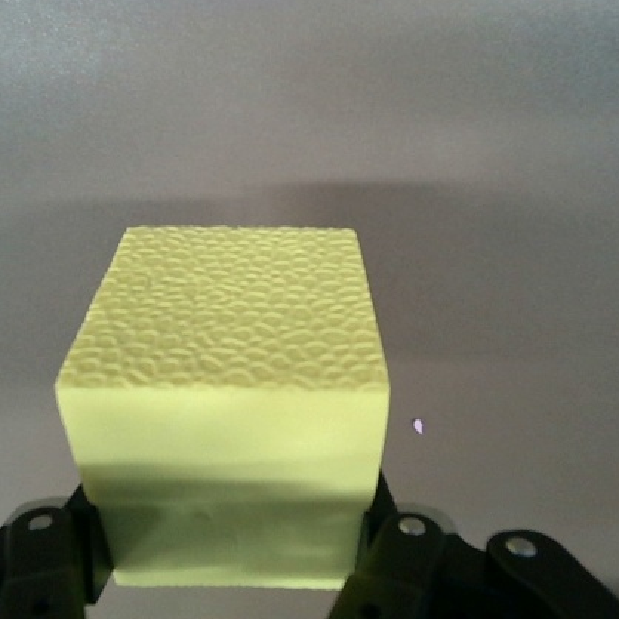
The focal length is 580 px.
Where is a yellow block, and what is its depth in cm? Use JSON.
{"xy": [221, 388], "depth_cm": 10.2}
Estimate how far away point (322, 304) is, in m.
0.122
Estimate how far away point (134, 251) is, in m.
0.142
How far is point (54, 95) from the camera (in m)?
0.215
